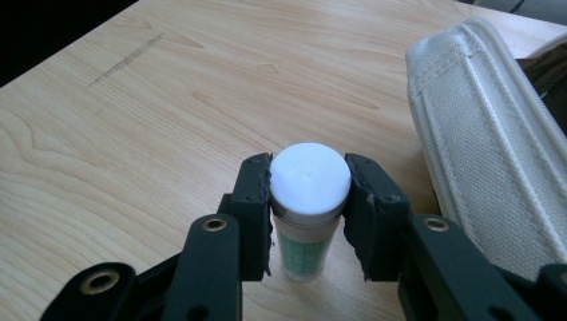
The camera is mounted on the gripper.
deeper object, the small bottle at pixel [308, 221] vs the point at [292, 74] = The point at [292, 74]
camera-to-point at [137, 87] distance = 10.0 inches
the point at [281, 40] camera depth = 11.1 inches
